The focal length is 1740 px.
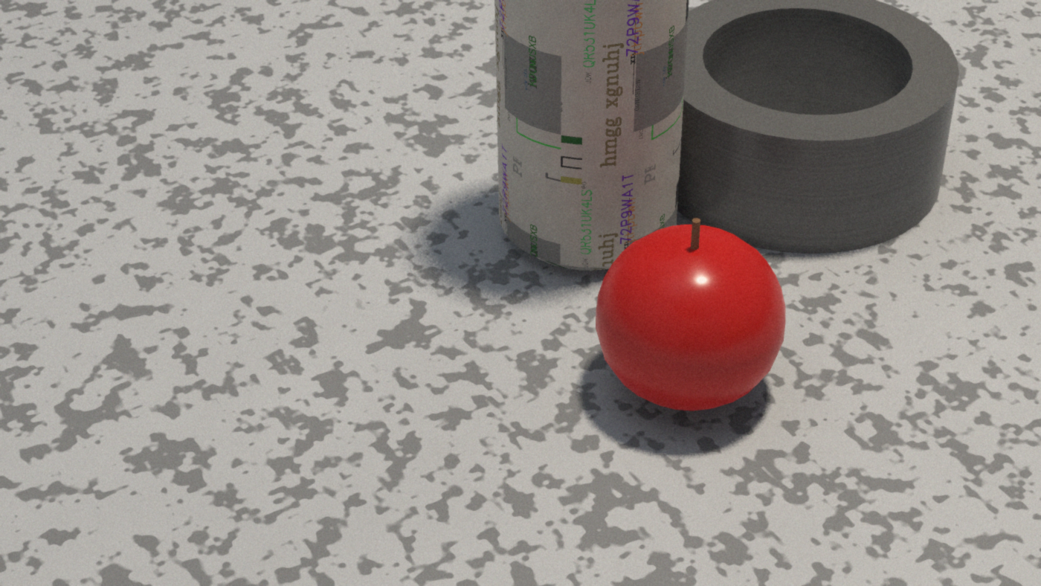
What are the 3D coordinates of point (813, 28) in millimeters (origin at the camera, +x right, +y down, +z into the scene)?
(112, -102, 670)

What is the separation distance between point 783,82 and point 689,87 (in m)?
0.078

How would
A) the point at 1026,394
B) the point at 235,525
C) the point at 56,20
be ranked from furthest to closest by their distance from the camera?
the point at 56,20, the point at 1026,394, the point at 235,525

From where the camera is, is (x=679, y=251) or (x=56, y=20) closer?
(x=679, y=251)

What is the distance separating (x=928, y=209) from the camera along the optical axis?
0.640 meters

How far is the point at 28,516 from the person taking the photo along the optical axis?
0.523 meters

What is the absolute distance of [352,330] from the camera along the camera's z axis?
591mm

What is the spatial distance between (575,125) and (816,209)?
0.097 m

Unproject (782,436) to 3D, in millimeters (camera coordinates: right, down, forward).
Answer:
(82, 45, 548)

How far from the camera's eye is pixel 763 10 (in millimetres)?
664

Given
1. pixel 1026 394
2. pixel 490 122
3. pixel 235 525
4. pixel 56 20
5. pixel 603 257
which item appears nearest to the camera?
pixel 235 525

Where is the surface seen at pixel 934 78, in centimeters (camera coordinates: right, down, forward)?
(14.8, -7.7, 62.4)

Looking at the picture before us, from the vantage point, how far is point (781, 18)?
66.8 cm

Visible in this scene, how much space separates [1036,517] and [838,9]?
230mm

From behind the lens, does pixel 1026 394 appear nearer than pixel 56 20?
Yes

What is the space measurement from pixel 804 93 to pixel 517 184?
0.149 metres

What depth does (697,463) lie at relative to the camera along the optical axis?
53.8cm

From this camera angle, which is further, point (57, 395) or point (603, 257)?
point (603, 257)

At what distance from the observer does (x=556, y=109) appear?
57.1 cm

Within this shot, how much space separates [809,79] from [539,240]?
0.481 ft

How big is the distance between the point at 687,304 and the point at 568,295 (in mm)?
89

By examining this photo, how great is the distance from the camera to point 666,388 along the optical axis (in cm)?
53.3

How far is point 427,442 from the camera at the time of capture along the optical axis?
21.54 inches
